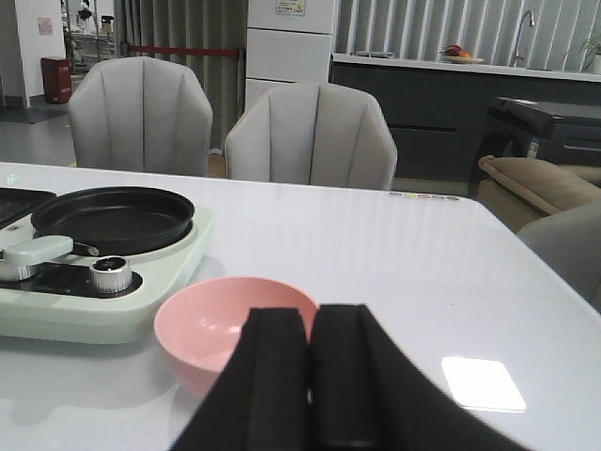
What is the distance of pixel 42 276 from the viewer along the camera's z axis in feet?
1.29

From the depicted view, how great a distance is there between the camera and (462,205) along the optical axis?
87.4 centimetres

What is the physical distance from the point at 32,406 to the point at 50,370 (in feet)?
0.13

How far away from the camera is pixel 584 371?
17.11 inches

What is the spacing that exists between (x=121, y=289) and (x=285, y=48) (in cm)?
292.5

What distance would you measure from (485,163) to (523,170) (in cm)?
18.8

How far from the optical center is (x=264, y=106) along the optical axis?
4.336 ft

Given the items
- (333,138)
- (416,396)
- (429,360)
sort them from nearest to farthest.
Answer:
(416,396), (429,360), (333,138)

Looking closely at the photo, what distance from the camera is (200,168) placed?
5.669 ft

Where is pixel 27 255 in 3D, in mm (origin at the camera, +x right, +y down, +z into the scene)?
(-205, 31, 355)

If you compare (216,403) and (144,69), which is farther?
(144,69)

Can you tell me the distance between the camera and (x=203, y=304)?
1.344 feet

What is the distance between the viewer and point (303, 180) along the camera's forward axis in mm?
1370

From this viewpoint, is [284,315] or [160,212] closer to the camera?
[284,315]

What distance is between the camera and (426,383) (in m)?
0.08

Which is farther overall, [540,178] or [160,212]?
[540,178]

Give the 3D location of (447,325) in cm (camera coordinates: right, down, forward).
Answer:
(15.8, 11.7, 49.1)

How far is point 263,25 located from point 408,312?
290.3cm

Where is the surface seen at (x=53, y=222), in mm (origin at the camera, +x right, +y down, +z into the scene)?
(-265, 8, 506)

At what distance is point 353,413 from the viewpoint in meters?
0.08

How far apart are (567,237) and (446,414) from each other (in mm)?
726

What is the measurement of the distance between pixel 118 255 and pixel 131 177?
18.70 inches

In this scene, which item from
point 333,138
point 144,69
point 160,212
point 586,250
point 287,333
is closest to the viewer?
point 287,333
